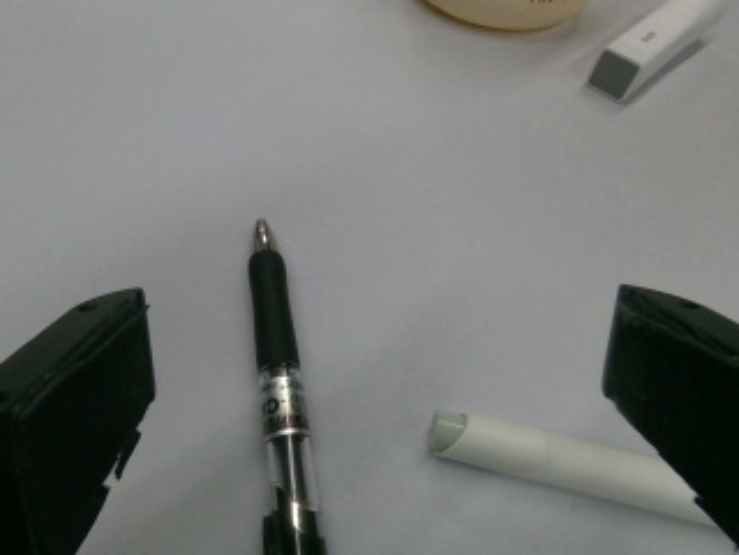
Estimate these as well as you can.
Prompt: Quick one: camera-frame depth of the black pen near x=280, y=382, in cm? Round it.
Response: Looking through the camera, the black pen near x=280, y=382 is about 13 cm away.

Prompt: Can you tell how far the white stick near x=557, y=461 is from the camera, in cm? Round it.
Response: Relative to the camera, the white stick near x=557, y=461 sits at a depth of 13 cm.

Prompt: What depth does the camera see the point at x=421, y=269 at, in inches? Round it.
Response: From where the picture was taken, the point at x=421, y=269 is about 7 in away.

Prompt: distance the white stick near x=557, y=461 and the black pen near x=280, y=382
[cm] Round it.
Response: The estimated distance from the black pen near x=280, y=382 to the white stick near x=557, y=461 is 7 cm.

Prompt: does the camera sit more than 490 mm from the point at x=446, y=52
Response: no

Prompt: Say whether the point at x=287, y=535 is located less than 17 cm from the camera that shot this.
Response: yes

